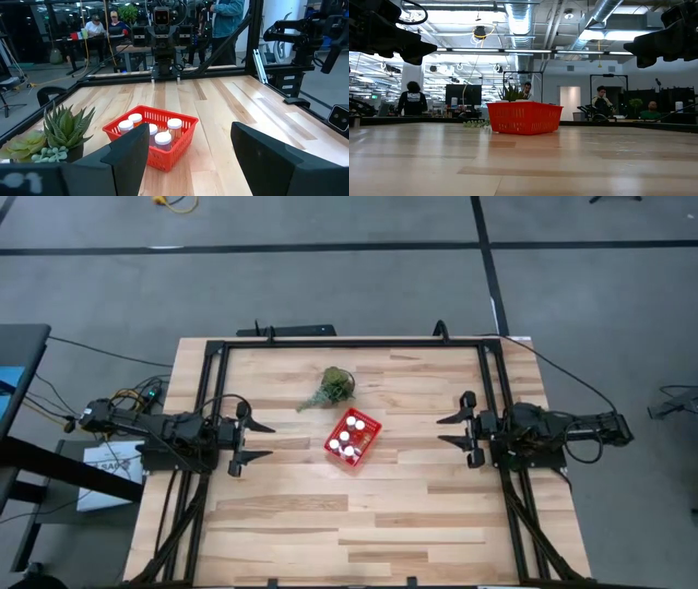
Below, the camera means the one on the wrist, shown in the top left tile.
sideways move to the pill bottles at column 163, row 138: Left: 3.1cm
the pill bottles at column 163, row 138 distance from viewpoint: 28.4cm
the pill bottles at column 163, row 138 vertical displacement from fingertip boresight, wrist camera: Down: 10.0cm
